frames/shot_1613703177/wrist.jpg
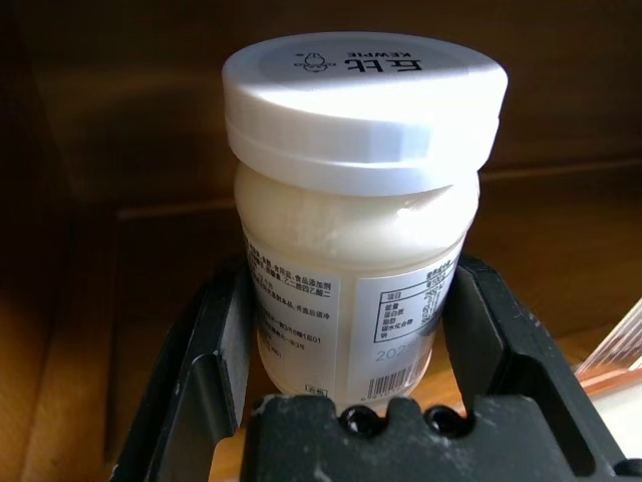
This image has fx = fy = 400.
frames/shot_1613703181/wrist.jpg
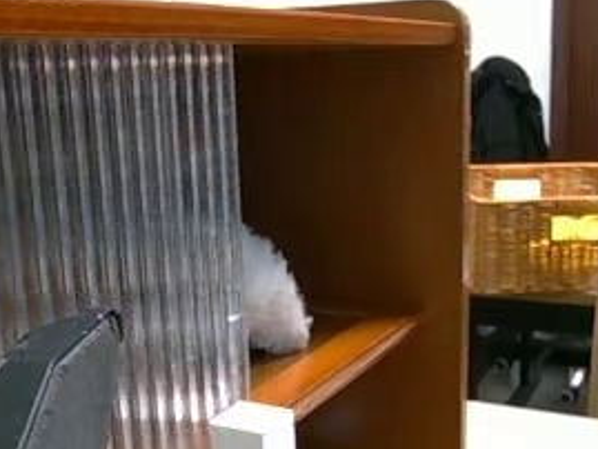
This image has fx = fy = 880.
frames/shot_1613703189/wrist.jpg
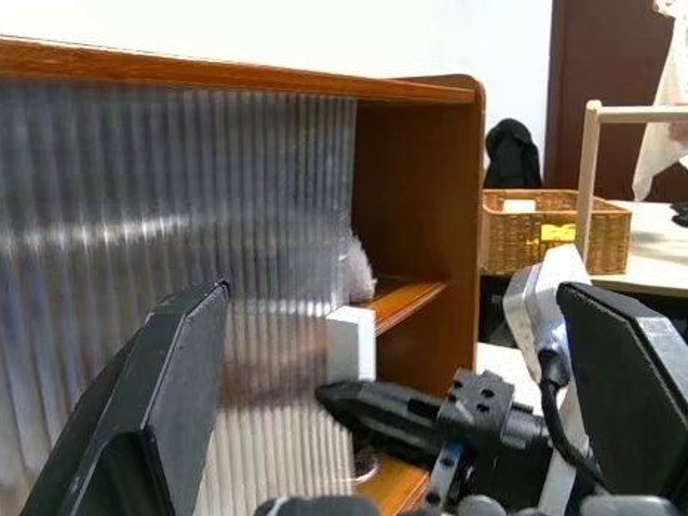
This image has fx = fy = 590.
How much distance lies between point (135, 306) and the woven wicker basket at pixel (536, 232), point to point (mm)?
875
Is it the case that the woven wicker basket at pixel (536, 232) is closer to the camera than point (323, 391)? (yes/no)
No
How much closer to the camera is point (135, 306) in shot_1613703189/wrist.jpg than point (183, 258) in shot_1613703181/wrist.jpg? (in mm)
67
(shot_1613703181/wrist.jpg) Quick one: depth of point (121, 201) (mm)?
278
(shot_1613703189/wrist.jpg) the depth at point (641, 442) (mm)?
80
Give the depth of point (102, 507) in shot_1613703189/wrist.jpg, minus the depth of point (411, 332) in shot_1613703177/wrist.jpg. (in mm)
-21
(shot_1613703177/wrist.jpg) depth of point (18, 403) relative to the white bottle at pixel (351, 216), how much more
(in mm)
48
